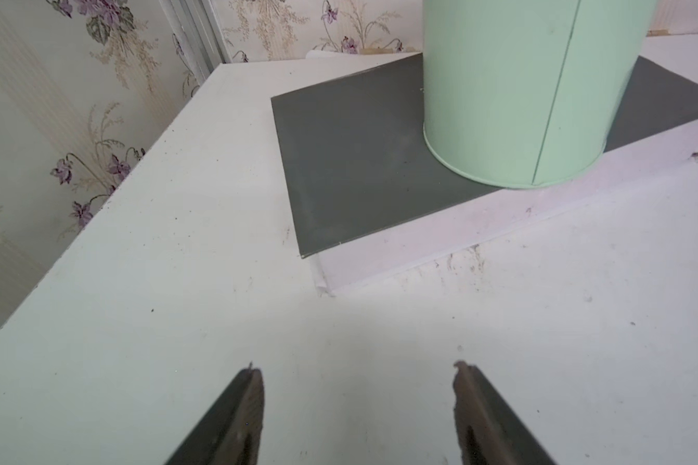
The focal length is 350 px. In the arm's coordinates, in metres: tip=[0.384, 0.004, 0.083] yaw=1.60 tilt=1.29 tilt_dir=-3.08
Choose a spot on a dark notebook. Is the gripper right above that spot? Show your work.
Dark notebook: at (367, 179)
Spot straight below the gripper: (382, 456)
Gap right in the image ≈ 0.001 m
Gap up in the image ≈ 0.121 m
Image right, in the arm's axes = (cos(yaw), sin(yaw)) = (cos(1.60), sin(1.60)) = (-0.029, 1.000)
Image up, in the arm's axes = (-sin(yaw), cos(yaw)) = (-1.000, -0.029)
Move = gap right × image right + gap up × image up = 0.001 × (-0.029, 1.000) + 0.121 × (-1.000, -0.029) = (-0.121, -0.003) m
New position = tip + move = (0.384, 0.004) + (-0.121, -0.003) = (0.263, 0.001) m
Length of the move = √((-0.121)² + (-0.003)²) = 0.121 m
Lined up (within 0.02 m)? 0.121 ≥ 0.02, so no
